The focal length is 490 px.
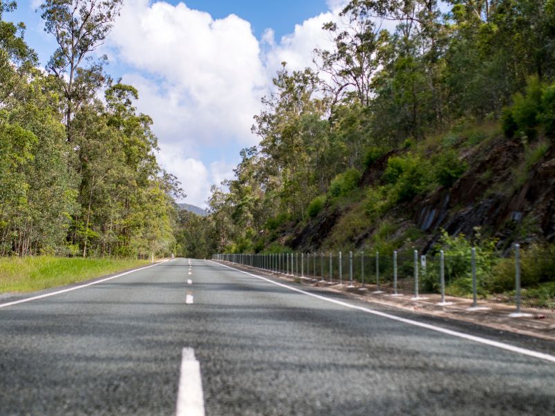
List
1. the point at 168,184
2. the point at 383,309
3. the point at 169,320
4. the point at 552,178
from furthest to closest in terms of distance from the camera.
the point at 168,184 → the point at 552,178 → the point at 383,309 → the point at 169,320

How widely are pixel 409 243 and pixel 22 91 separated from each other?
23.6 m

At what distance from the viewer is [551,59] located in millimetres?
21802

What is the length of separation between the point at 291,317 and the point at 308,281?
13.7 metres

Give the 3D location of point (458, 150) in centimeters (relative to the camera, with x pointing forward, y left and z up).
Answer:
(2475, -900, 289)

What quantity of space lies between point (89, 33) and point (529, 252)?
3977cm

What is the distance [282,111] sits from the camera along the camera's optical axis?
57.7 meters

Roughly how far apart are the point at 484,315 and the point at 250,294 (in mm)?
5364

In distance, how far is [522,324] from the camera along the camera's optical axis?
7234 mm

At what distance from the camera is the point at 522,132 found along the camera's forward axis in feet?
63.3

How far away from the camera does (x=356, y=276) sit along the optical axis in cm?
1819

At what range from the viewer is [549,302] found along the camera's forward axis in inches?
363

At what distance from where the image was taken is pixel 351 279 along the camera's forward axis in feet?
54.0

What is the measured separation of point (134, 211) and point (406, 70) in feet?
114

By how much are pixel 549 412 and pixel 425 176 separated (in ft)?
74.7

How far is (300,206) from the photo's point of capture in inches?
2008

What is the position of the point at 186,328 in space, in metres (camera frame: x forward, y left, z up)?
(5.88, 1.09, -1.46)

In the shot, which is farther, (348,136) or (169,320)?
(348,136)

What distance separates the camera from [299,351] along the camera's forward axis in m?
4.57

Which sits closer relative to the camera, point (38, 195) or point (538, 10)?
point (538, 10)

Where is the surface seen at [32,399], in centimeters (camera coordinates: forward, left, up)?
(287, 145, -113)

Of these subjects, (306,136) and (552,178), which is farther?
(306,136)

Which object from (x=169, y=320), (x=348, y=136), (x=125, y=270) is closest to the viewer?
(x=169, y=320)
